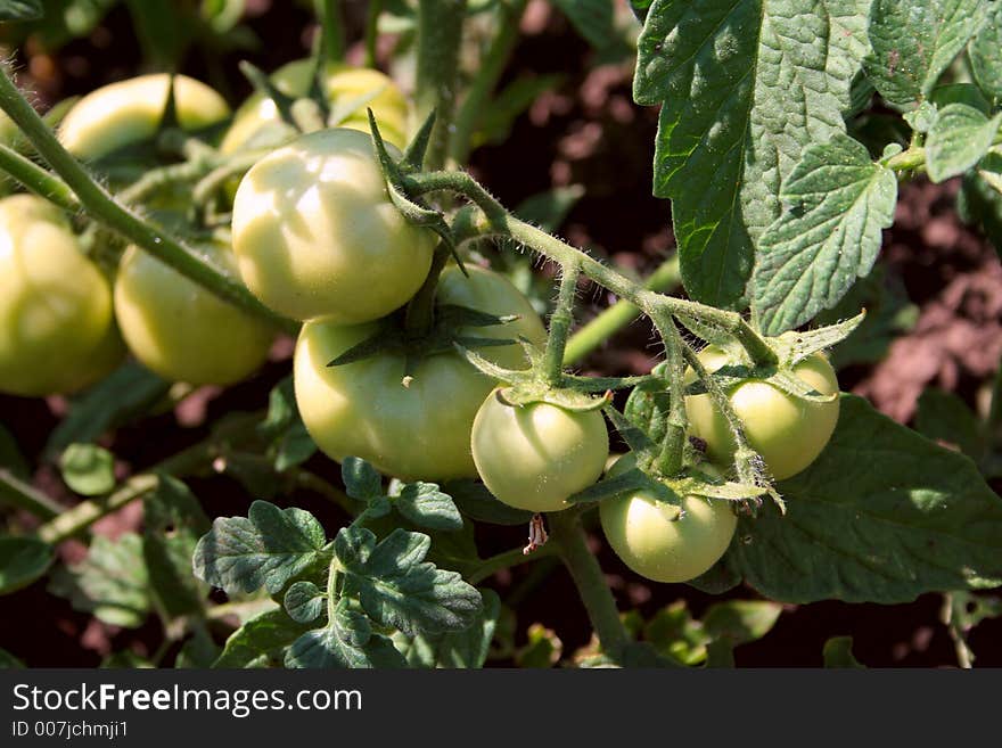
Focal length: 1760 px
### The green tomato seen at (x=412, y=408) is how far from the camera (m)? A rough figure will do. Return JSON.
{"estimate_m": 0.44}

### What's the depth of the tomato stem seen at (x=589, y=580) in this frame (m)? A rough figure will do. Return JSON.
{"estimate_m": 0.47}

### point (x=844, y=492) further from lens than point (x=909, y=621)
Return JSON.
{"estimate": false}

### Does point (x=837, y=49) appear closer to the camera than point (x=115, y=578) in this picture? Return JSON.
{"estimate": true}

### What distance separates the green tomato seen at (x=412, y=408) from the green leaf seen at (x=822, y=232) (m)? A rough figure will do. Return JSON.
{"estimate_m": 0.11}

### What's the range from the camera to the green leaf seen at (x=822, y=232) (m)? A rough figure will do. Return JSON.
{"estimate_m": 0.41}

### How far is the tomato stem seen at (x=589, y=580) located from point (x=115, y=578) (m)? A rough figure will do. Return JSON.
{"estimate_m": 0.16}

